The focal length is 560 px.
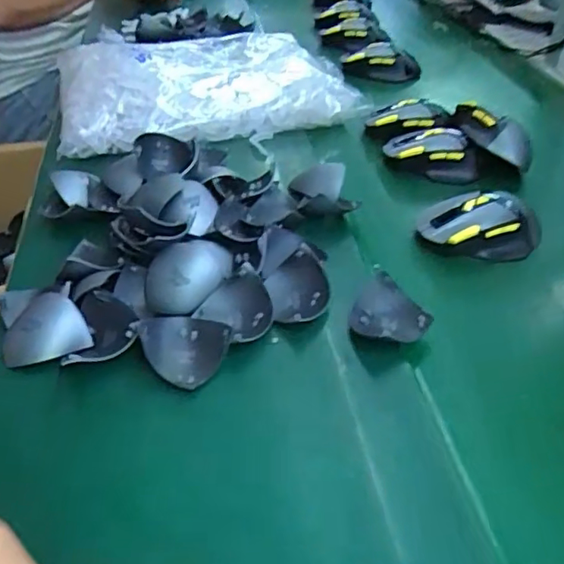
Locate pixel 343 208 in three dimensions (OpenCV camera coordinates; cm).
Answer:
(5.7, -6.7, 51.4)

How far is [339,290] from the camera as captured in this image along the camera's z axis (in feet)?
1.434

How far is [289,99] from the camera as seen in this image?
2.103ft

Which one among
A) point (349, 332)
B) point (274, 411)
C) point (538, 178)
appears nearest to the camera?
point (274, 411)

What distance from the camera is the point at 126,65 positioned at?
666 mm

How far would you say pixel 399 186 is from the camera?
61.5cm

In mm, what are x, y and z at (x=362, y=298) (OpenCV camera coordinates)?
(61, 12, 424)

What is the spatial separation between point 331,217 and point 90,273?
0.226m

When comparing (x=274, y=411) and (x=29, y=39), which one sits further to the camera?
(x=29, y=39)

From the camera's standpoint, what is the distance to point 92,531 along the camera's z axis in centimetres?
32.0

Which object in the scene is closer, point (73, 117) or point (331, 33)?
point (73, 117)

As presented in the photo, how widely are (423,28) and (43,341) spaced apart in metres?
0.864

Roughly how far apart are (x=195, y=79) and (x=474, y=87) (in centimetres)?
49.4

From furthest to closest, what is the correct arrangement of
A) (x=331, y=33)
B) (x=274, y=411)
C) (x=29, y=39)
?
(x=29, y=39), (x=331, y=33), (x=274, y=411)

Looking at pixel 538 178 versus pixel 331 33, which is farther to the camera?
pixel 331 33

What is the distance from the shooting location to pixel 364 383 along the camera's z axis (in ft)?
1.257

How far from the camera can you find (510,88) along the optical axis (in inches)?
34.45

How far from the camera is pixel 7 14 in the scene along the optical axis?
3.033 feet

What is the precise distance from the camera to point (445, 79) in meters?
0.923

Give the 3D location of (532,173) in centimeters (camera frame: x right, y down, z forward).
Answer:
(34.5, -15.0, 76.8)

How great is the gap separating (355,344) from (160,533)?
179mm

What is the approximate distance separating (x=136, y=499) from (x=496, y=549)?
20.6 centimetres

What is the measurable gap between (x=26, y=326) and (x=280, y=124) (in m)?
0.376
